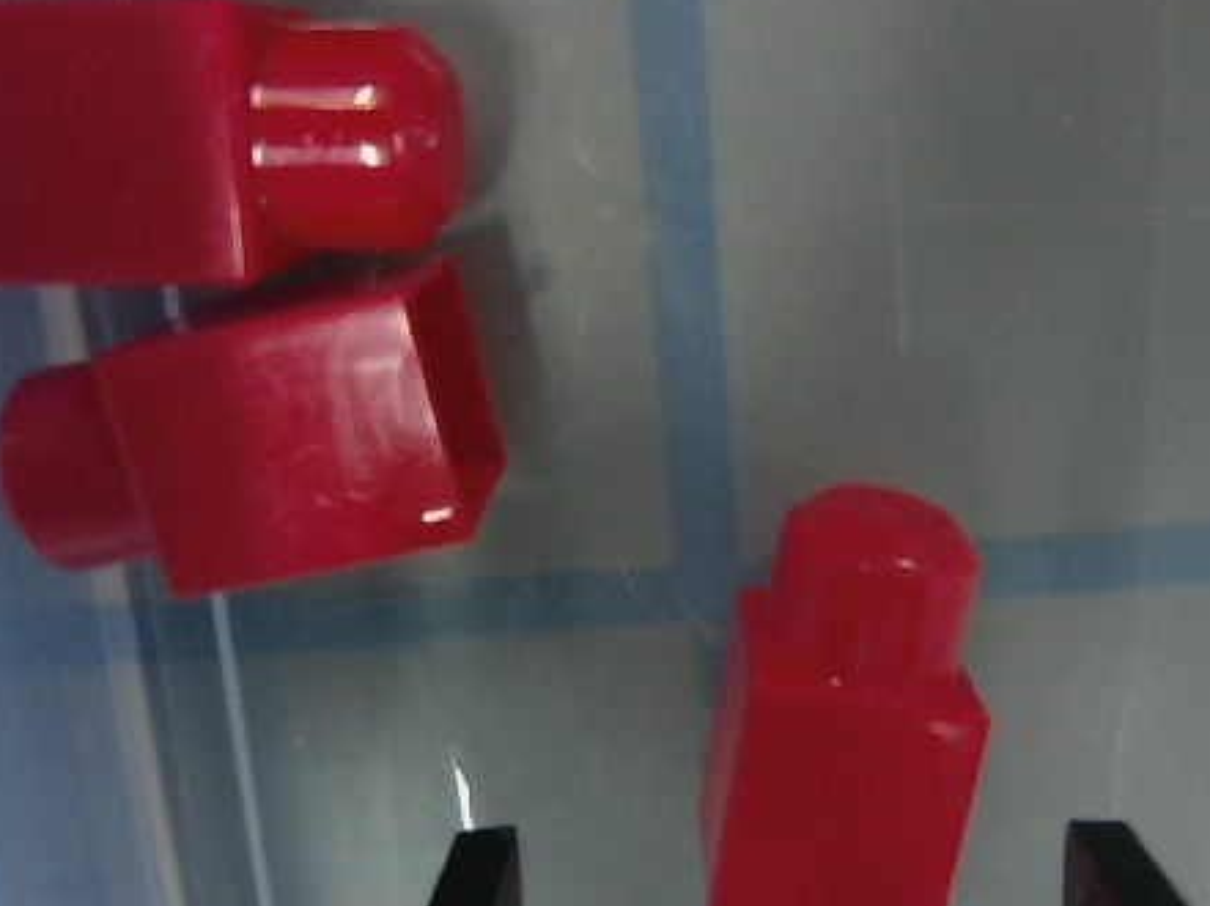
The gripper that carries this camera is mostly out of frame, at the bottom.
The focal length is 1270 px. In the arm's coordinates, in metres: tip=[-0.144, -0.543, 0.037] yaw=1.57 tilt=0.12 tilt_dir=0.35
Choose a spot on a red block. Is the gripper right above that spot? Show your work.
Red block: pixel (851, 723)
Where the gripper would land: (789, 883)
Offset right in the image ≈ 0.008 m
Offset up in the image ≈ 0.021 m
Image right, in the arm's axes = (cos(yaw), sin(yaw)) = (cos(1.57), sin(1.57)) = (0.001, 1.000)
Image up, in the arm's axes = (-sin(yaw), cos(yaw)) = (-1.000, 0.001)
Move = offset right * image right + offset up * image up = 0.008 * (0.001, 1.000) + 0.021 * (-1.000, 0.001) = (-0.021, 0.008) m
Goal = tip + move = (-0.144, -0.543) + (-0.021, 0.008) = (-0.165, -0.535) m
Distance to move = sqrt((-0.021)^2 + 0.008^2) = 0.022 m
Lined up (within 0.02 m)? 0.022 >= 0.02, so no
